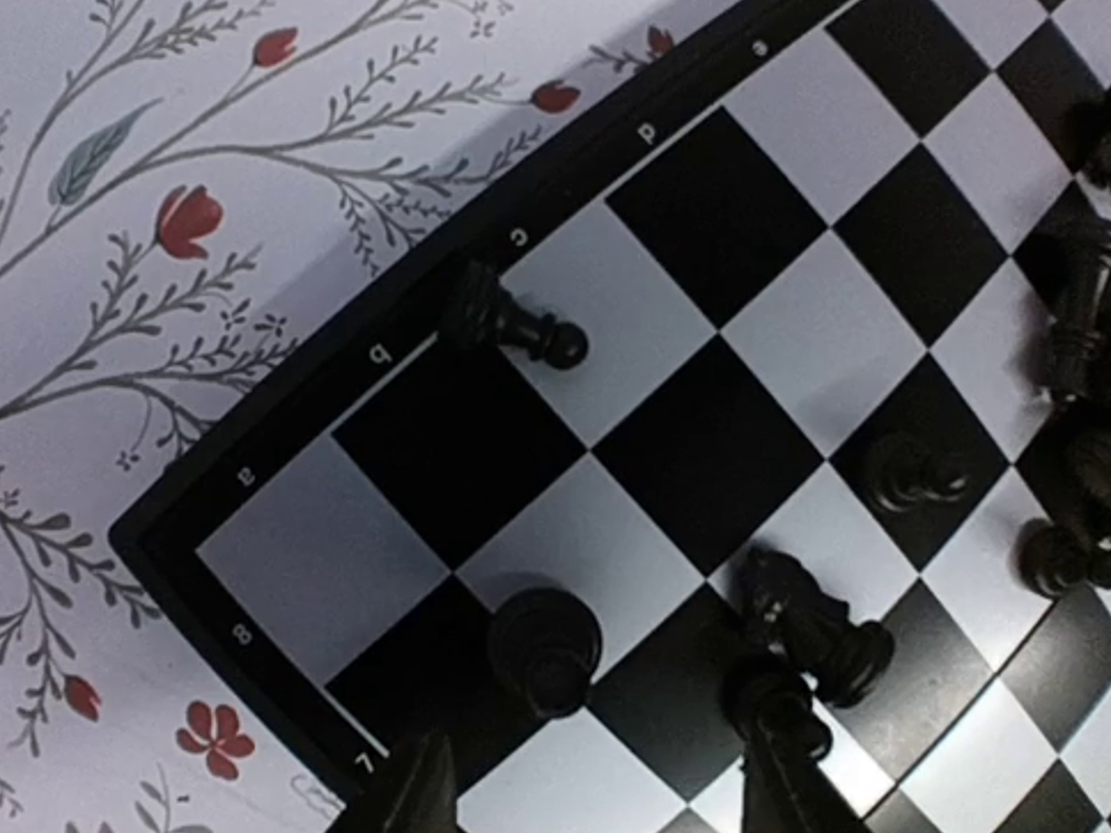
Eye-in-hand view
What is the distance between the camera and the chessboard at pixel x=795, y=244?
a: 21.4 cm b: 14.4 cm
b
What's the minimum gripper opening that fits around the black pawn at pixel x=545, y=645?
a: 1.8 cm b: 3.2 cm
a
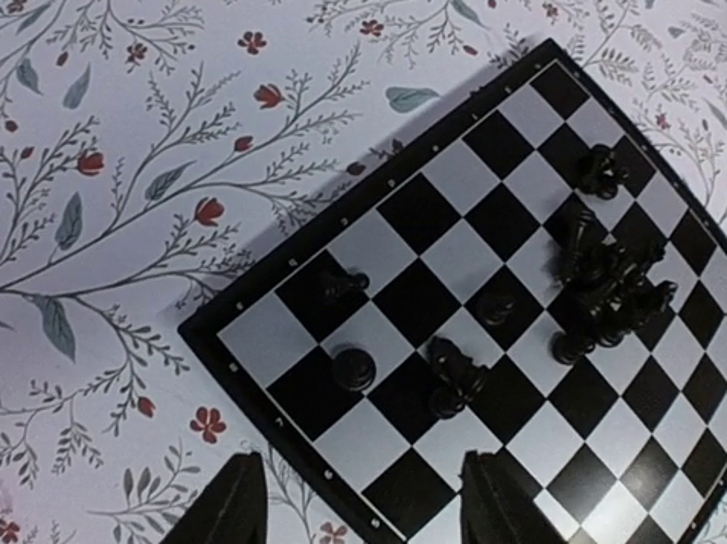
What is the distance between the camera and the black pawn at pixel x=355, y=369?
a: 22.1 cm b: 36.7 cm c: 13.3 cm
a
